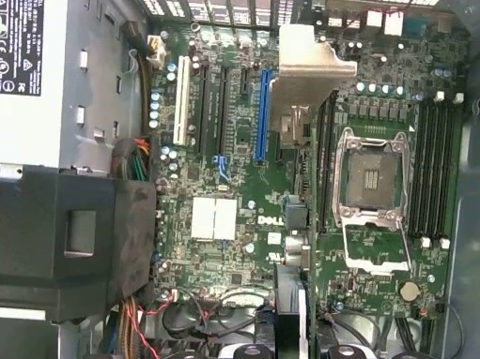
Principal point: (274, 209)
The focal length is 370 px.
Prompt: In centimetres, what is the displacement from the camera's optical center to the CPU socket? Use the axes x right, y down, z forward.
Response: (10.1, -4.5, 38.0)

